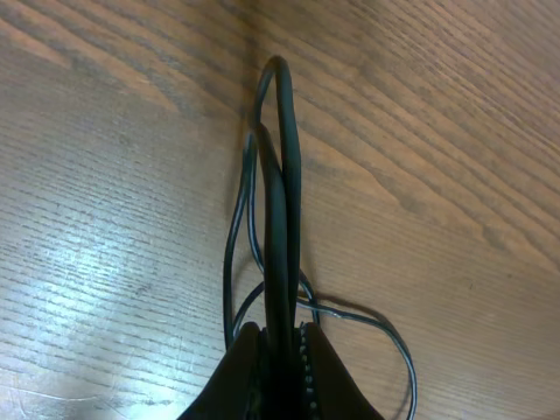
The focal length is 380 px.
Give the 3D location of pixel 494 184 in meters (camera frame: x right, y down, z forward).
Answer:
(0.165, -0.019, 0.289)

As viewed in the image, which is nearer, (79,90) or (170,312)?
(79,90)

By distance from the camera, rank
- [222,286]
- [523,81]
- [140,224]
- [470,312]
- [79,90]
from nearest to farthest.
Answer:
1. [79,90]
2. [140,224]
3. [222,286]
4. [523,81]
5. [470,312]

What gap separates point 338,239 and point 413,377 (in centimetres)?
14.4

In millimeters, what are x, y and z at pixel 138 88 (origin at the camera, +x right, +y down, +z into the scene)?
(-79, -68, 212)

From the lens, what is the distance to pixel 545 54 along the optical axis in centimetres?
27.5

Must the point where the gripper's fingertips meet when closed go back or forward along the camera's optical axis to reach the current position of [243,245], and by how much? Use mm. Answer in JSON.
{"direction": "forward", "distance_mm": 153}

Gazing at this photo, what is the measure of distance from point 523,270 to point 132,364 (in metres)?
0.315

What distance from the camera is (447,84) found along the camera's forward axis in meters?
0.260

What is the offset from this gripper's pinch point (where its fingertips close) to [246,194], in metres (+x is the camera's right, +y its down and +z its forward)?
(-0.021, -0.044, 0.146)

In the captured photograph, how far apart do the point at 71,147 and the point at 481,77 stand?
0.889ft

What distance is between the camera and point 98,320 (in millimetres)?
236

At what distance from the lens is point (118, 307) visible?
9.33 inches

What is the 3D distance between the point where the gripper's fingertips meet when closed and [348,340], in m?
0.209

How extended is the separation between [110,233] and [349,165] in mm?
157

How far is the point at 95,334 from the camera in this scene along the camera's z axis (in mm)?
237

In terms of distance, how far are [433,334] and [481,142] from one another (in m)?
0.156

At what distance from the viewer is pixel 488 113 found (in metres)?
0.274

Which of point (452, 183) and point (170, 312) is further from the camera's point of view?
point (452, 183)

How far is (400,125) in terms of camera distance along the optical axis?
25.8cm

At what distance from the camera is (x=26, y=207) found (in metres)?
0.211

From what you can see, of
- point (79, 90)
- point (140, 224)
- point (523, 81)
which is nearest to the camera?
point (79, 90)

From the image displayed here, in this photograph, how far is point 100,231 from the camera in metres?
0.224

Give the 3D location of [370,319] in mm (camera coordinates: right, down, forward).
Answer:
(69, 83, 286)

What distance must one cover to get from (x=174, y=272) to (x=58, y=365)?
9.2cm

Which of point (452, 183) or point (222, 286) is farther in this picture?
point (452, 183)

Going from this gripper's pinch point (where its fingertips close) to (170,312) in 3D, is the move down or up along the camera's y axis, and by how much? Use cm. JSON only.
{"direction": "down", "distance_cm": 3.3}
